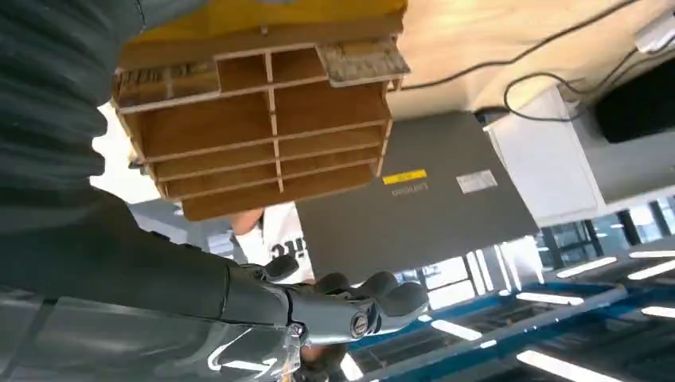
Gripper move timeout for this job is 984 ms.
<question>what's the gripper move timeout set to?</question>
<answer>984 ms</answer>
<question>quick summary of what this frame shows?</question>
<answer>A tilted, roughly upside-down view of a dark robot hand near a divided wooden organizer and a grey laptop on a wooden table, with a room with strip lights behind.</answer>
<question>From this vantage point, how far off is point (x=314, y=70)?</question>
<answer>24.6 cm</answer>
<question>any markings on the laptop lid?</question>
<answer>Yes, it has a yellow label, a pale sticker and a brand name.</answer>
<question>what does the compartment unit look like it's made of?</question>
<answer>It looks like wood or a wood-based board.</answer>
